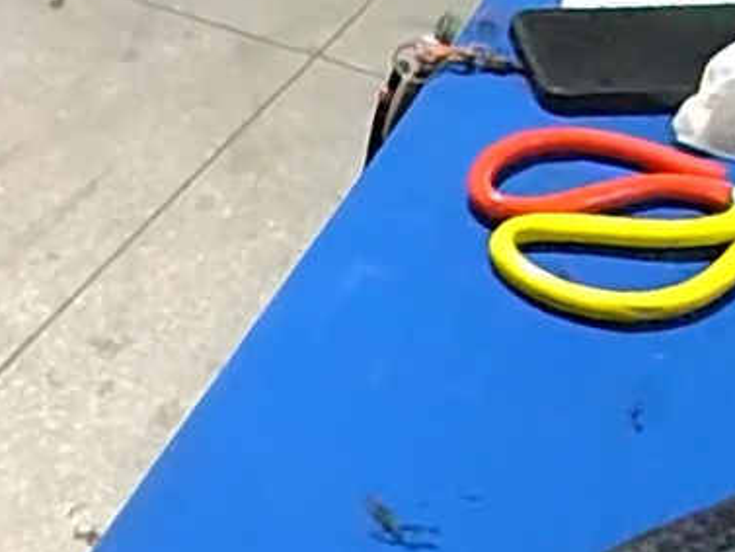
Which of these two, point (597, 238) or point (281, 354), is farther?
point (597, 238)

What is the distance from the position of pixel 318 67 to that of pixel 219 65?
0.17 meters

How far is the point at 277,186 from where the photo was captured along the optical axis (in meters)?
1.71

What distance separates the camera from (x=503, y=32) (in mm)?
597

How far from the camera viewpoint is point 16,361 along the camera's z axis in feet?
4.55

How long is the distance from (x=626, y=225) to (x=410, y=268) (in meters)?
0.09

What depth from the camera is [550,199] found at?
0.49m

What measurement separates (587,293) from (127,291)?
1.14 metres

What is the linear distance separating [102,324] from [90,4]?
0.83 m

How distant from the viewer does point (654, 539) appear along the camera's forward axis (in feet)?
1.21

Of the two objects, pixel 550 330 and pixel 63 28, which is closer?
pixel 550 330

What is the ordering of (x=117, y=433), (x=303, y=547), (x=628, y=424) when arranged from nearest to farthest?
(x=303, y=547), (x=628, y=424), (x=117, y=433)

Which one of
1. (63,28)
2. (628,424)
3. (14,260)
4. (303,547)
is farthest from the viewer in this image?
(63,28)

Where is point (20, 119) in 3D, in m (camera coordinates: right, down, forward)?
(-0.586, -0.265, 1.867)

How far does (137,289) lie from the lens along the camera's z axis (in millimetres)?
1522

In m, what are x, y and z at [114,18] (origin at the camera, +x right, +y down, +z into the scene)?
(-0.452, -0.462, 1.994)

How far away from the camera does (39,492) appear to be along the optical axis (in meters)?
1.28

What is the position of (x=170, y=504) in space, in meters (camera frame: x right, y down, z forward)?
(-0.064, 0.074, 0.367)

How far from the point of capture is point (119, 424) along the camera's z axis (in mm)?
1335

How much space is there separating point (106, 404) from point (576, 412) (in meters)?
1.01

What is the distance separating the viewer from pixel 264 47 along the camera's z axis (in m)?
2.02

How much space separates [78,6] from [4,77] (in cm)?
19.3
